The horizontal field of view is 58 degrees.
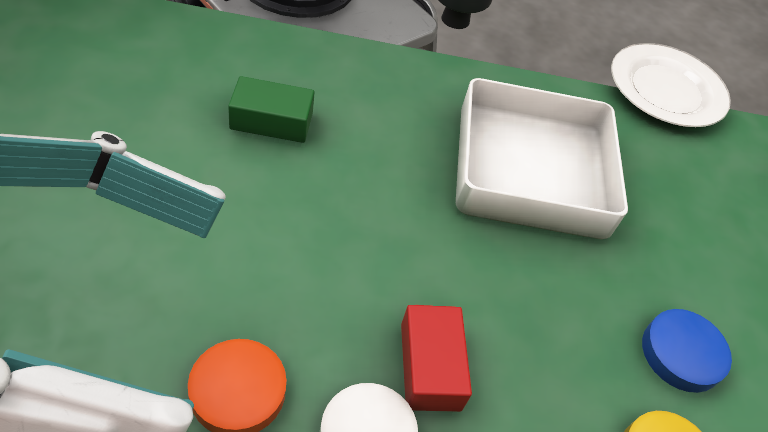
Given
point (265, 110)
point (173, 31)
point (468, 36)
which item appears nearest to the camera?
point (265, 110)

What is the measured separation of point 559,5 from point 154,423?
2233 mm

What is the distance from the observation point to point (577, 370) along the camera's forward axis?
48.5 centimetres

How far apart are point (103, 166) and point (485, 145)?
0.349 m

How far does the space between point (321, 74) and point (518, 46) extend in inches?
60.72

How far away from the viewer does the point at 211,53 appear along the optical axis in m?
0.629

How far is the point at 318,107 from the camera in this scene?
607 millimetres

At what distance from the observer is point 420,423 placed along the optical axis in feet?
1.459

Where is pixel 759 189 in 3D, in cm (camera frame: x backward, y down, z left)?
(-62.5, -2.4, -33.9)

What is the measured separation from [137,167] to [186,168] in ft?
0.686

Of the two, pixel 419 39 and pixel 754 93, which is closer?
pixel 419 39

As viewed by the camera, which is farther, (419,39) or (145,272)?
(419,39)

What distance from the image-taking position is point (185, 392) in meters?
0.435

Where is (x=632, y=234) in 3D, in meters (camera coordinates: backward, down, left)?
(-0.570, 0.015, -0.204)

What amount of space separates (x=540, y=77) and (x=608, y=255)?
0.689 ft

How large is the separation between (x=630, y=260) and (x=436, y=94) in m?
0.227

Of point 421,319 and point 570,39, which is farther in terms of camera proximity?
point 570,39

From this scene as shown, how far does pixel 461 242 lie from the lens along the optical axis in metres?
0.539

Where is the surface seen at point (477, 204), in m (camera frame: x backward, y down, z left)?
(-0.540, -0.009, -0.073)

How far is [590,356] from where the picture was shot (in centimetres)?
49.3

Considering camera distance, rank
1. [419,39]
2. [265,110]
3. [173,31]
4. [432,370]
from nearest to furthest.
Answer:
[432,370]
[265,110]
[173,31]
[419,39]

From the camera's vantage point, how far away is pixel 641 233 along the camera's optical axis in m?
0.572

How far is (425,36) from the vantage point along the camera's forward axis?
3.691ft
